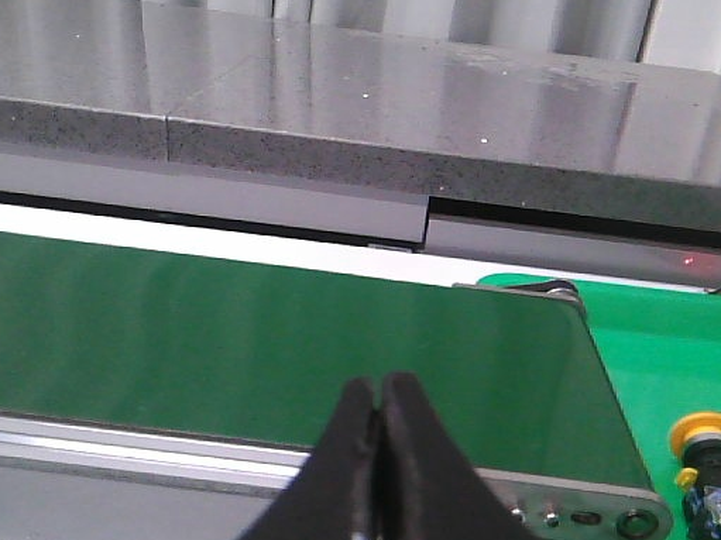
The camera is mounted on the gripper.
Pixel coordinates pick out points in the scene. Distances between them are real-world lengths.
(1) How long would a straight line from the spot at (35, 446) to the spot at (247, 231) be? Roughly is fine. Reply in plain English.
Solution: The real-world distance between the spot at (35, 446) and the spot at (247, 231) is approximately 343 mm.
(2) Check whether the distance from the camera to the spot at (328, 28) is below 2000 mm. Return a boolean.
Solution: True
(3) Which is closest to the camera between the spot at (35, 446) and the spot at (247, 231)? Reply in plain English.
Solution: Of the spot at (247, 231) and the spot at (35, 446), the one nearer the lens is the spot at (35, 446).
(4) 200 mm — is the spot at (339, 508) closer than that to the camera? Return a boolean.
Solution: True
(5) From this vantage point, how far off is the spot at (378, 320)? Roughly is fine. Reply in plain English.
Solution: Seen from the camera, the spot at (378, 320) lies at a depth of 363 mm.
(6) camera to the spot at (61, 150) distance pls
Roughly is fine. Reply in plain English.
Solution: Judging by eye, the spot at (61, 150) is 571 mm from the camera.
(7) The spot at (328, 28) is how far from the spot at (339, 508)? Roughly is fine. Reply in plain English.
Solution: Measured in 3D, the distance from the spot at (339, 508) to the spot at (328, 28) is 1015 mm.
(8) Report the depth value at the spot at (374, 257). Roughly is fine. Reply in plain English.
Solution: The spot at (374, 257) has a depth from the camera of 582 mm.
